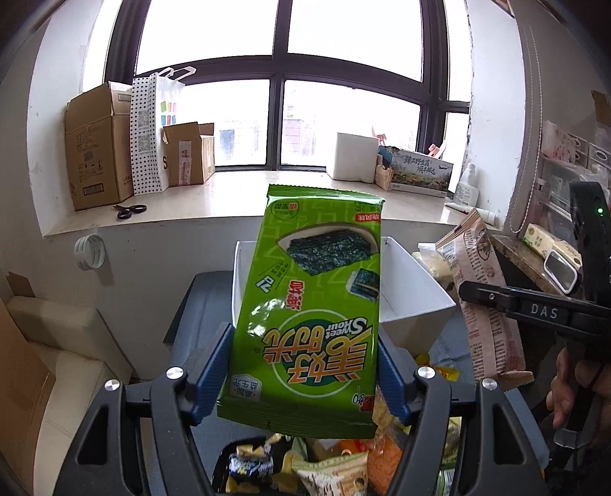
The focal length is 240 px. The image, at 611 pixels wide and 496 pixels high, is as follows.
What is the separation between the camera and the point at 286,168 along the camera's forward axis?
0.935m

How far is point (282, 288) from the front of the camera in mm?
115

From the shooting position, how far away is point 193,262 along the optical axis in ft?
1.601

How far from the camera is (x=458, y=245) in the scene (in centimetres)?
19.1

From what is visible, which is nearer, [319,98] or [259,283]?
[259,283]

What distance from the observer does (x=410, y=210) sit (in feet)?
1.925

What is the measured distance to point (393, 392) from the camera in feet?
0.243

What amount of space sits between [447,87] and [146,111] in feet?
4.059

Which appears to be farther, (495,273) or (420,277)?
(420,277)

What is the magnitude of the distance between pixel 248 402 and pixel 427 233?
579 millimetres

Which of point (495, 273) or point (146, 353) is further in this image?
point (146, 353)

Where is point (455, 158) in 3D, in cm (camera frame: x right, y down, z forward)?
(67.9, -46.7, 79.6)

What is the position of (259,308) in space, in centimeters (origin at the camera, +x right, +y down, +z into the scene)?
(-2.0, 2.1, 11.2)

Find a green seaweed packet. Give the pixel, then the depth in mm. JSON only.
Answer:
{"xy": [311, 305], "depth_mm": 110}

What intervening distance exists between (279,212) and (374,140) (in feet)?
2.567

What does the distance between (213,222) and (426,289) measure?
1.361 ft

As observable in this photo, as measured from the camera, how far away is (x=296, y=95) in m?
0.795

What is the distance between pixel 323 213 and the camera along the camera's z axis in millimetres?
131
